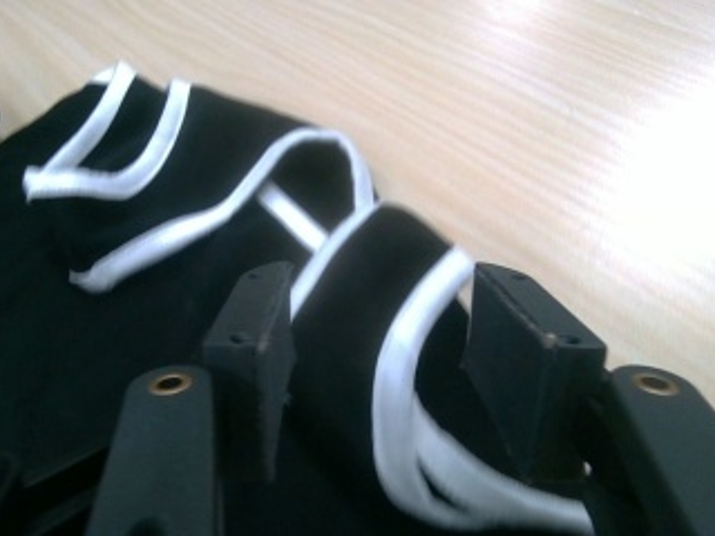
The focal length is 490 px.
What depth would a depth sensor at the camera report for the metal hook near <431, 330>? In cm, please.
Not visible.
Compute the depth of the trim strip near <401, 358> in camera coordinates. In cm, please.
16.0
What distance is the spot at pixel <251, 173> from the camera at? In cm, please.
21.6
